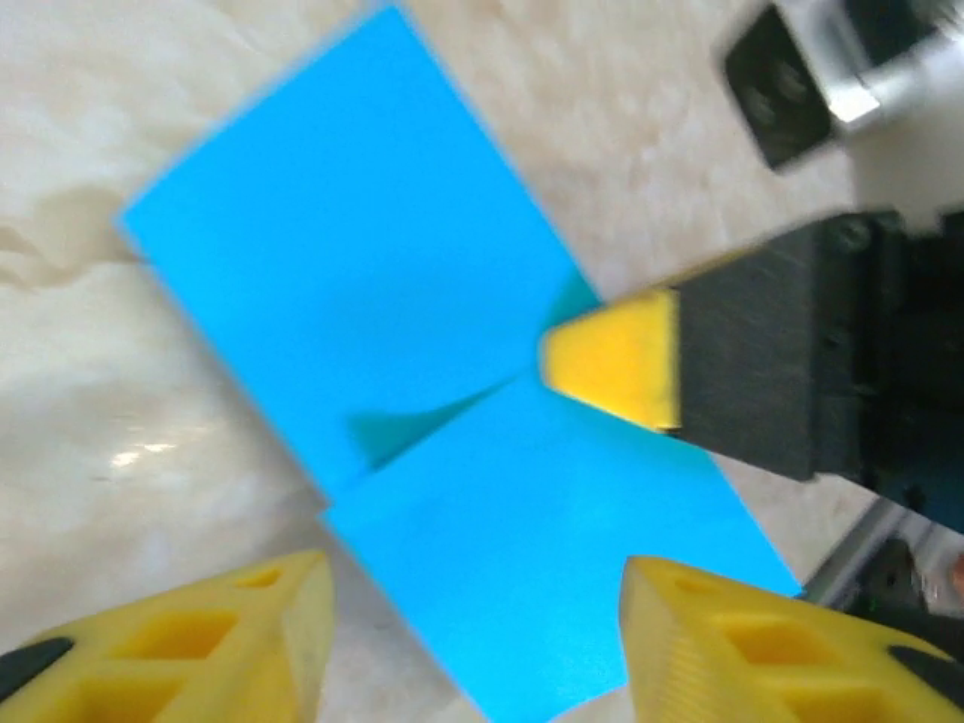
Q1. how much do we translate the arm in the plane perpendicular to the gripper's axis to target the paper at <372, 271>
No need to be exact.
A1. 29 mm to the left, 24 mm up.

Q2. If we only count the gripper's forward direction, how far is the paper at <372, 271> from the fingertips? No need to be exact.
A2. 87 mm.

